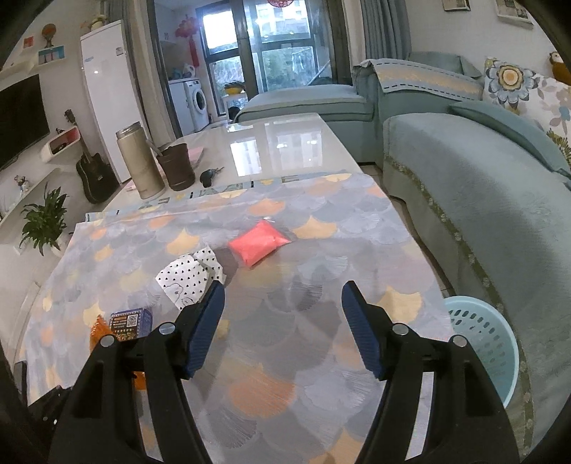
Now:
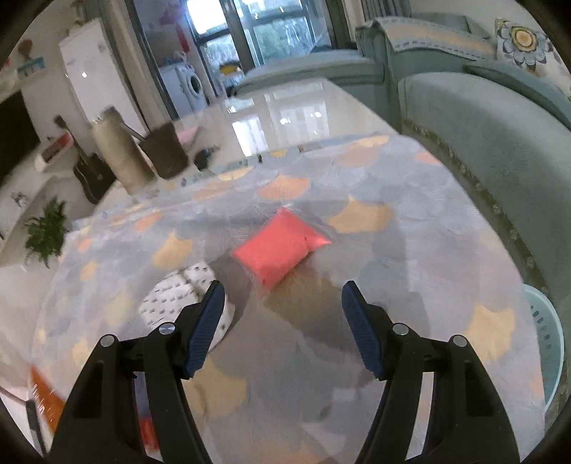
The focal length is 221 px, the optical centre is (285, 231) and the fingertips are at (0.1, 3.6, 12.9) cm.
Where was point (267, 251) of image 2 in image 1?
[249, 244]
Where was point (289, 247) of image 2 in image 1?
[263, 243]
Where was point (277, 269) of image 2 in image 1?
[255, 255]
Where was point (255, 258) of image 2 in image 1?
[241, 249]
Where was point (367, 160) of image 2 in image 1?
[330, 191]
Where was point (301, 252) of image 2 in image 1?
[271, 247]
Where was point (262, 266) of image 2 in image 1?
[245, 252]
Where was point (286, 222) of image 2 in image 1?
[264, 228]
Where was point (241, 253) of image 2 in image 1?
[232, 245]
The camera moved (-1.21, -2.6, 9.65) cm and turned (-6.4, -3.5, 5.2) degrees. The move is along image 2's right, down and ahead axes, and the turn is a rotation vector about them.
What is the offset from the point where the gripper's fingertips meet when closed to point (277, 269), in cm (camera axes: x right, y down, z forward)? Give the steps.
Same point in image 1: (255, 255)
Lens distortion: small
Corrected for the turn = (255, 255) rotated by (6.4, 3.5, -5.2) degrees = (270, 232)
Disparity in y = 232 − 269 = -37 px
Pixels from centre = 232 − 231 = 1 px
Depth = (focal length × move down − pixels from centre × move ahead) ÷ disparity = (221 × (-2.6) − 1 × 9.65) ÷ (-37) = (-574.6 − 9.65) ÷ (-37) = -584.25 ÷ (-37) = 15.8 cm
Right of the camera = (x − centre x) × depth ÷ focal length = (277 − 285) × 15.8 ÷ 221 = -0.6 cm
Down from the camera = (y − centre y) × depth ÷ focal length = (269 − 231) × 15.8 ÷ 221 = 2.7 cm
From the fingertips = (right, down, depth) − fingertips = (-0.6, 2.7, 15.8) − (0.1, 3.6, 12.9) = (-0.7, -0.9, 2.9) cm
Would closing now pinch that exact spot? no
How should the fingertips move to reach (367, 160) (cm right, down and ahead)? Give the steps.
Same point in image 1: (330, 191)
Lens distortion: too large to triangulate
Depth ≈ 23.8 cm
Right of the camera ≈ 9.7 cm
Down from the camera ≈ -8.5 cm
From the fingertips = (right, down, depth) − fingertips = (9.7, -8.5, 23.8) − (0.1, 3.6, 12.9) = (9.6, -12.1, 10.9) cm
Would closing now pinch that exact spot? no
